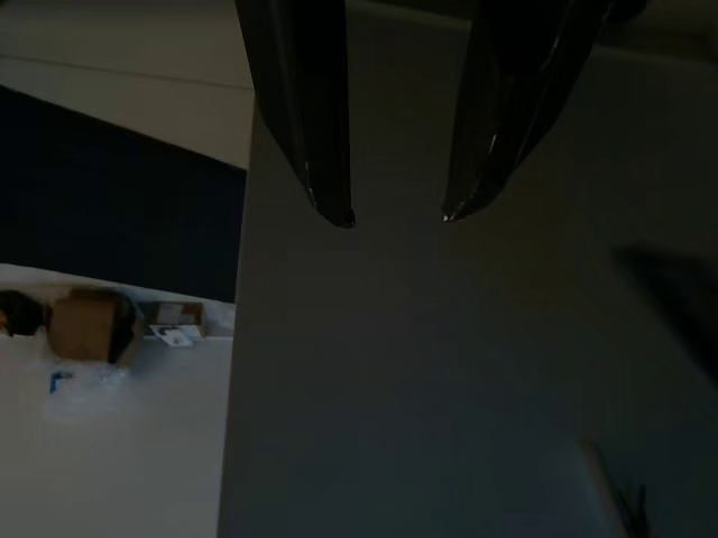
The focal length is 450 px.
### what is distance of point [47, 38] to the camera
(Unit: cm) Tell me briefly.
The z-distance from the camera to point [47, 38] is 90.0 cm.

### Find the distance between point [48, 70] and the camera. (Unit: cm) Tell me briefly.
Point [48, 70] sits 95.3 cm from the camera.

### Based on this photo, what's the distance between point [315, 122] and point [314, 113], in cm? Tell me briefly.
The estimated distance from point [314, 113] to point [315, 122] is 0.2 cm.

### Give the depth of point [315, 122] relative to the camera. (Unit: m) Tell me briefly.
The camera is separated from point [315, 122] by 0.073 m.

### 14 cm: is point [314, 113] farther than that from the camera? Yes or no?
No.

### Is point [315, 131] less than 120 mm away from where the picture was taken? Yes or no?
Yes.

